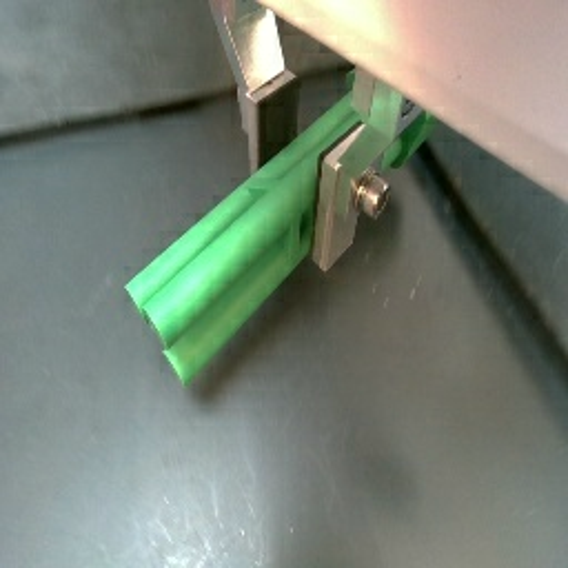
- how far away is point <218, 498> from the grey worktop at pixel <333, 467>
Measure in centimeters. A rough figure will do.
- 4 centimeters.
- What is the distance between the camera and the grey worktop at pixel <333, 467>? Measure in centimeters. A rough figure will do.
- 12 centimeters.
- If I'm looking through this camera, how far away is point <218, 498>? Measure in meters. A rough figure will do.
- 0.12 meters.
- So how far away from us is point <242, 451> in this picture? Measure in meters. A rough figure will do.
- 0.13 meters.
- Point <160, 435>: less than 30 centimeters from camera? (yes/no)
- Yes.
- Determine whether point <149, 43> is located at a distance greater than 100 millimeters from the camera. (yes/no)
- Yes.
